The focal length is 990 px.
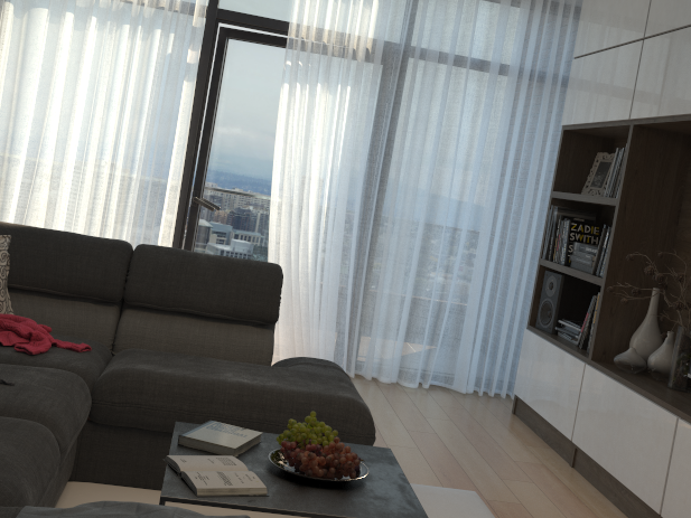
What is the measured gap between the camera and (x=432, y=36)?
5.82 m

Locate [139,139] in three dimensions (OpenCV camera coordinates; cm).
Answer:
(-120, -70, 584)

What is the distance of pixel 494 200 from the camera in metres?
5.95

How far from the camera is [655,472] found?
3.88 metres

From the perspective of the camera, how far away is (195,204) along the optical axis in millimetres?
6194

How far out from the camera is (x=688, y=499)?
11.8ft

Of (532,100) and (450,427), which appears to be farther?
(532,100)

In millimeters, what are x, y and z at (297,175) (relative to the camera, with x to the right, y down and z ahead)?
(-276, -484, 5715)

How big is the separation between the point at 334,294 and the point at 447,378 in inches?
36.5

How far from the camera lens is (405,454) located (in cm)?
453

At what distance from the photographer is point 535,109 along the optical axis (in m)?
6.07

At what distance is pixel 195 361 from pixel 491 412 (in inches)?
95.3

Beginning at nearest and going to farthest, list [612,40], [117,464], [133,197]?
1. [117,464]
2. [612,40]
3. [133,197]

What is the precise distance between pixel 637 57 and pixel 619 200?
69 cm

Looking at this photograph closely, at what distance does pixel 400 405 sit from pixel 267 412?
210cm

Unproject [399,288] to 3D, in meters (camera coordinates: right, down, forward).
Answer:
(0.32, 0.17, 5.93)

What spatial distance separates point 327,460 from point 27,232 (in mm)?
2031

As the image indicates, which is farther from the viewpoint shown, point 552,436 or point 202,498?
point 552,436

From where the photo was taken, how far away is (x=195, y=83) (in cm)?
571

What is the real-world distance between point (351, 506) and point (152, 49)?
12.6ft

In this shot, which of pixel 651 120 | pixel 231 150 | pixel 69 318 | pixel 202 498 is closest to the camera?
pixel 202 498

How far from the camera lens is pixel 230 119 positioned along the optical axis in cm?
621
